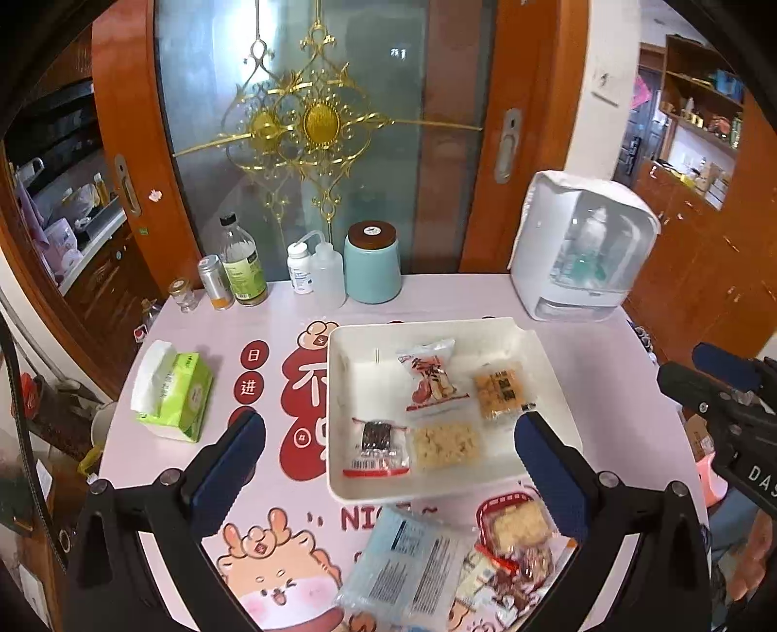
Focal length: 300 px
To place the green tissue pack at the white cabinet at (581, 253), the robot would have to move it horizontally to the right in the image.
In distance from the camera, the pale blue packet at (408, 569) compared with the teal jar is closer.
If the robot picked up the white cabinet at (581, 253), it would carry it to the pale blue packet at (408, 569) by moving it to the left in the frame.
